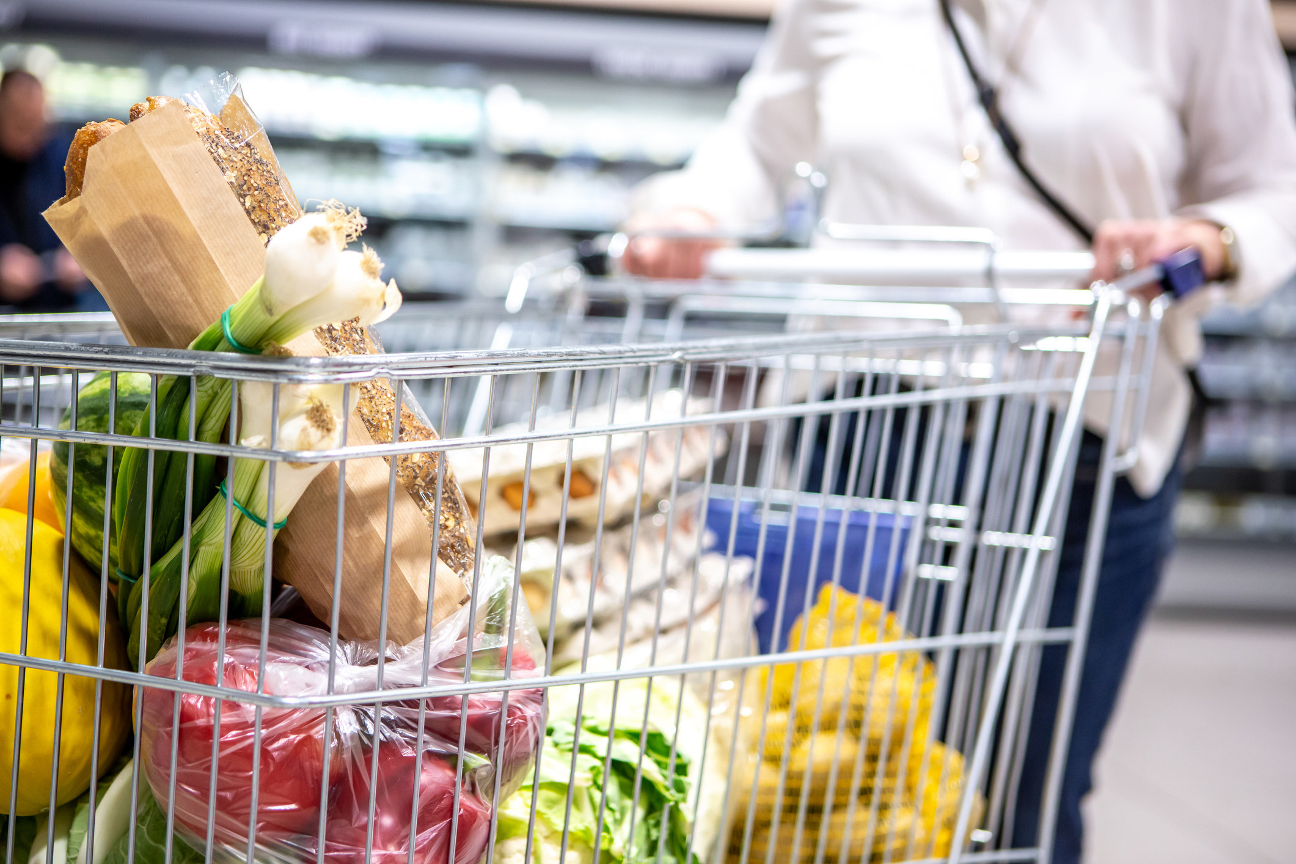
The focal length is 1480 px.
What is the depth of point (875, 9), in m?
1.682
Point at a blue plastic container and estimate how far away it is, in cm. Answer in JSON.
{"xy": [805, 555], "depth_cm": 149.7}
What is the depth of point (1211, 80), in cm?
151.3
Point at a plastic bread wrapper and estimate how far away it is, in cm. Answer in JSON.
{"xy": [188, 286], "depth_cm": 92.1}
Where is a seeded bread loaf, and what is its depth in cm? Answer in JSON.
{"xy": [335, 341], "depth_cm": 95.8}
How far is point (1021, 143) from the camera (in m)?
1.549
